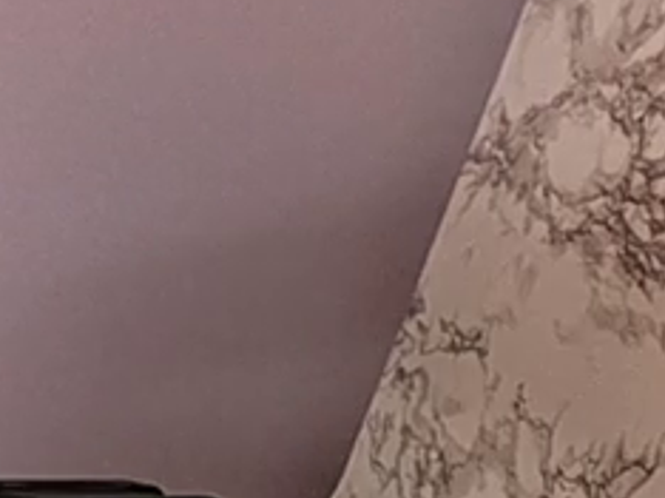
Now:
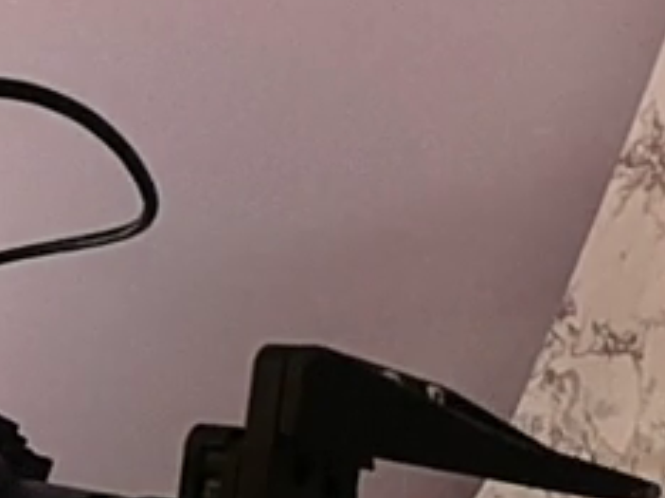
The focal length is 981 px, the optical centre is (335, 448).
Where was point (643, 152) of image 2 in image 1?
[490, 148]
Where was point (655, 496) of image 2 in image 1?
moved
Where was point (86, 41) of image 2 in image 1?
out of view
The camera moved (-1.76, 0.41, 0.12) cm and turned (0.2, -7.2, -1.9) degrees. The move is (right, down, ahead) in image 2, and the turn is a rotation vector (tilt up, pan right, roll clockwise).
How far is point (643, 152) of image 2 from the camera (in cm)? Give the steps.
In image 1: (490, 148)
Lens distortion: too large to triangulate
Estimated depth ≈ 64.2 cm
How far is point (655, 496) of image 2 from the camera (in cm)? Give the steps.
In image 1: it moved, so can't triangulate
Estimated depth ≈ 21.9 cm
